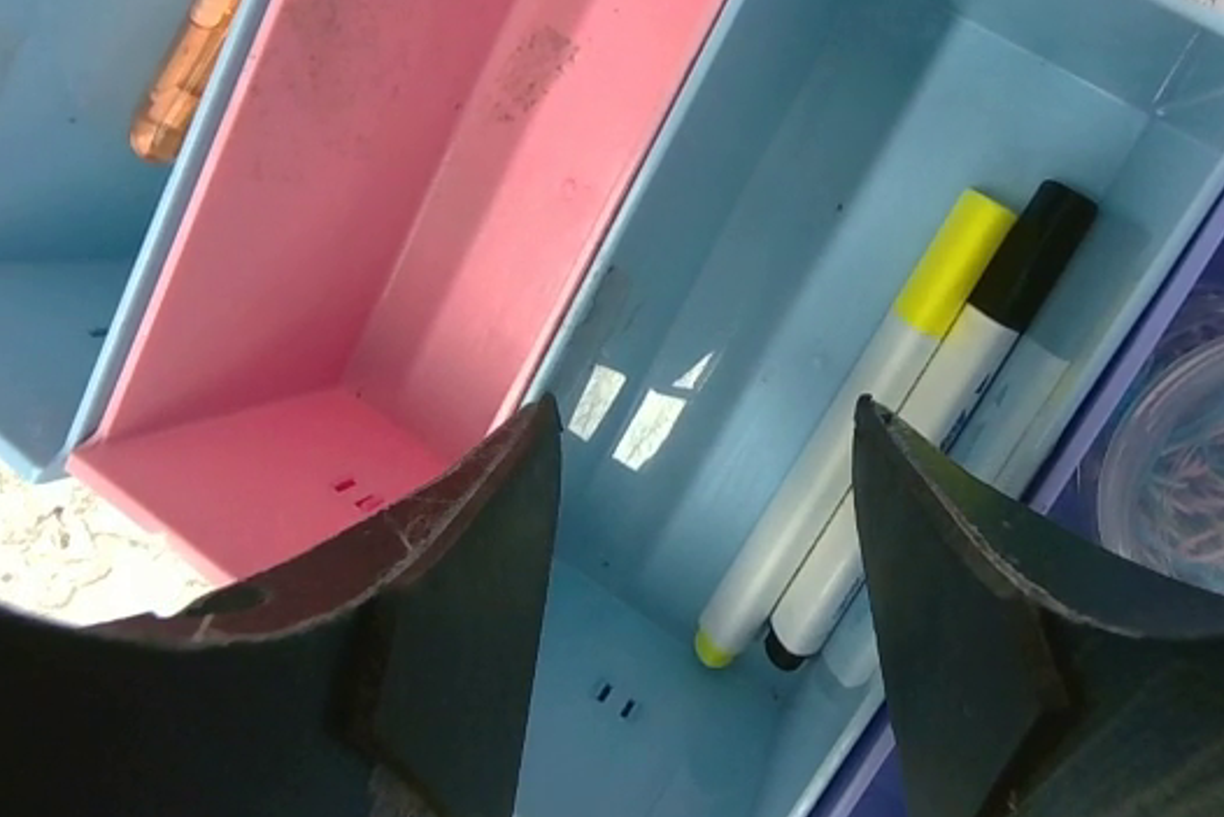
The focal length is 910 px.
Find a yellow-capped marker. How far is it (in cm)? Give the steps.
Pixel: (931, 299)
Endpoints: (705, 664), (992, 201)
Apparent size = √((992 - 705)² + (664 - 201)²) = 545 px
Real size ≈ 12.1 cm
Depth = focal length · real size / apparent size = 910 · 12.1 / 545 = 20.2 cm
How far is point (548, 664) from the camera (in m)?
0.191
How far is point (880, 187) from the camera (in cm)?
19.9
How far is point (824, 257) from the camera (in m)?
0.203
